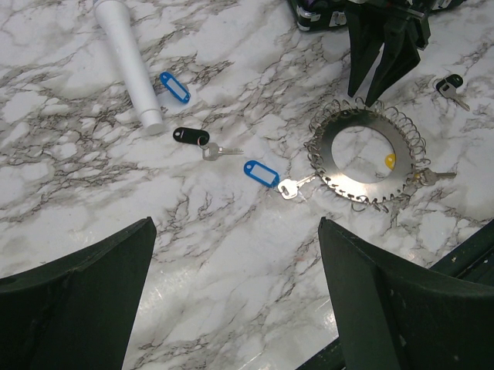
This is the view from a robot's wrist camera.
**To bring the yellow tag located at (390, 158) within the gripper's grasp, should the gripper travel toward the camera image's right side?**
yes

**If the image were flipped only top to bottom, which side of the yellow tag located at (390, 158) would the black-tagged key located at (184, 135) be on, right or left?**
left

